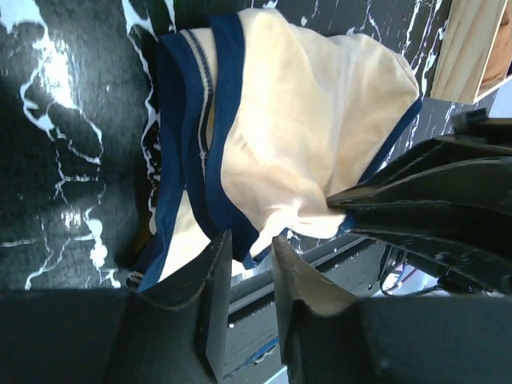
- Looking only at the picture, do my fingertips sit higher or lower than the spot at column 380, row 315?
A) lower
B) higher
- B
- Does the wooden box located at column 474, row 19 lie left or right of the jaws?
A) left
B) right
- B
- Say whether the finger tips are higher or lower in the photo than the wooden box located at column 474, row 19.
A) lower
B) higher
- A
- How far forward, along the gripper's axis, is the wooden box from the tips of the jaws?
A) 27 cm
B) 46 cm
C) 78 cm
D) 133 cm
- A
